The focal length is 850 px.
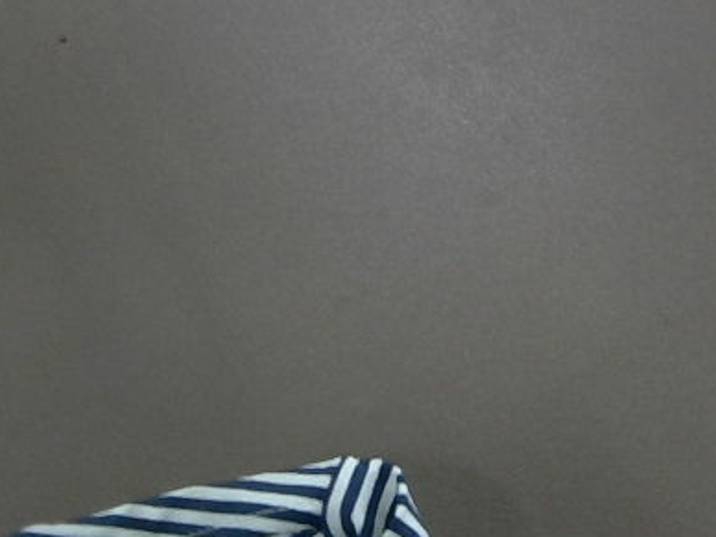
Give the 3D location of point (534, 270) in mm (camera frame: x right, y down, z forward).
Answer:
(47, 1, 225)

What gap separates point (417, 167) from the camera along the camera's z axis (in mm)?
239

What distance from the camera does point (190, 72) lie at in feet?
0.858

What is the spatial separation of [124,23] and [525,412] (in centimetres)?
17.2

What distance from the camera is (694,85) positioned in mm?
230

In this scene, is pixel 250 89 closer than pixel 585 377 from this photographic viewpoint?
No

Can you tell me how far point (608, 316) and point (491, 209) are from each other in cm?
4.2

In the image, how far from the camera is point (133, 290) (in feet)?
0.804

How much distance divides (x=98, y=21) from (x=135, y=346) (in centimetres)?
10.8

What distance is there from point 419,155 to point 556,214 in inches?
1.65

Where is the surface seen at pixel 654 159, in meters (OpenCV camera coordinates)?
(0.081, -0.030, 0.227)

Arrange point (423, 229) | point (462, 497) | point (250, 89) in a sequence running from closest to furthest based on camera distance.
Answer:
1. point (462, 497)
2. point (423, 229)
3. point (250, 89)

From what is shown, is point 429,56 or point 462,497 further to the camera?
point 429,56

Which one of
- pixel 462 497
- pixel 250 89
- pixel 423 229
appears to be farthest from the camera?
pixel 250 89

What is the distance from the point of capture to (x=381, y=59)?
0.822ft

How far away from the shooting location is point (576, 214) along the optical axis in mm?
227

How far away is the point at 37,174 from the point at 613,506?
0.188 m

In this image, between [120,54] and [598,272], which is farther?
[120,54]

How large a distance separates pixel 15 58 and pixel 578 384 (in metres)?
0.200

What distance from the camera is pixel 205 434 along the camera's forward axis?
0.755 ft

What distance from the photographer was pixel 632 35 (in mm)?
237

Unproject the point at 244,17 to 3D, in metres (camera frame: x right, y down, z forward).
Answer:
(-0.035, -0.078, 0.263)

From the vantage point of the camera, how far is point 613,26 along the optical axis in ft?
0.785
